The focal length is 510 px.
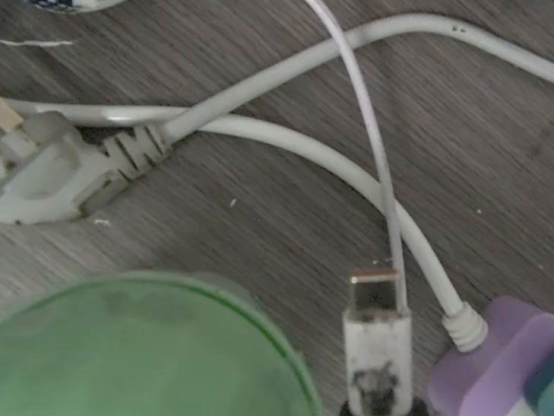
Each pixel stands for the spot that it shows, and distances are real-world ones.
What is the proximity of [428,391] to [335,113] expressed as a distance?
0.326 ft

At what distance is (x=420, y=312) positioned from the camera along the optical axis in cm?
18.7

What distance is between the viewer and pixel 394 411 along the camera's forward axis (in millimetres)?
82

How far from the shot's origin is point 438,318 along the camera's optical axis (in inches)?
7.36

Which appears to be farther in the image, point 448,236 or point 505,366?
point 448,236

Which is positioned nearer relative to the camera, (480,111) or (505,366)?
(505,366)

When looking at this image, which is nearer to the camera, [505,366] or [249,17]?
[505,366]

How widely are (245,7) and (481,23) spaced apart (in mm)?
93

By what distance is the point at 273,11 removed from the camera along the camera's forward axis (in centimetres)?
18.7

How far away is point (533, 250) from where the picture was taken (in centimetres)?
18.7

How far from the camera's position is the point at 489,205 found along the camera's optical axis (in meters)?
0.187

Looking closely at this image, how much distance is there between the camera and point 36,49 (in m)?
0.188

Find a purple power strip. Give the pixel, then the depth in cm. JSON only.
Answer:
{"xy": [481, 381], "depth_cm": 15.9}

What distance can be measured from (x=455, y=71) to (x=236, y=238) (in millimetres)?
101

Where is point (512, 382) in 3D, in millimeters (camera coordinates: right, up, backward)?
(76, -52, -159)

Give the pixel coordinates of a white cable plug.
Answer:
(375, 344)

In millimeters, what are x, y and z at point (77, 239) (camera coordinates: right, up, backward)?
(-62, -8, -189)

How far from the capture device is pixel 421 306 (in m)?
0.187
